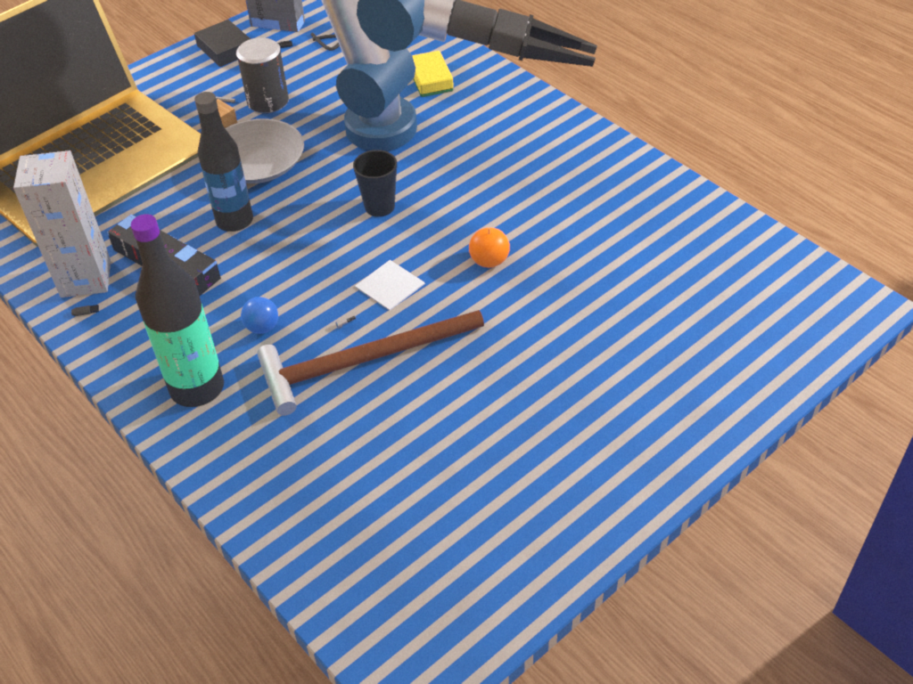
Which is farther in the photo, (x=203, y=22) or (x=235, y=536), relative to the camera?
(x=203, y=22)

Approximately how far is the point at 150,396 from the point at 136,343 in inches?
4.18

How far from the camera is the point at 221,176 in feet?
5.418

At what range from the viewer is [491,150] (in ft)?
6.058

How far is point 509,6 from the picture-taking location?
342.2 cm

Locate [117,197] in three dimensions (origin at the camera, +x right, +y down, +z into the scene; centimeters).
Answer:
(-54.6, -23.3, 178.0)

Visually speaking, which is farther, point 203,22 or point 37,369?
point 203,22

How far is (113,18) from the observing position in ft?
11.321

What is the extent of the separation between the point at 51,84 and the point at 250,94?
331 mm

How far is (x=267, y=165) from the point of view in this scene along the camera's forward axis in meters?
1.834

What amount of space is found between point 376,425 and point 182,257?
41.8 centimetres

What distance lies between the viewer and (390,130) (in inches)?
72.26

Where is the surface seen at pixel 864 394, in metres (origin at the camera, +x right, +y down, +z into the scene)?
(0.870, 0.113, 2.361)

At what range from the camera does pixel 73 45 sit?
1.877m

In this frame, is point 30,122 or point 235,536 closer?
point 235,536

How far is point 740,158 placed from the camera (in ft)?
9.504

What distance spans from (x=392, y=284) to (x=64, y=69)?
0.725 metres
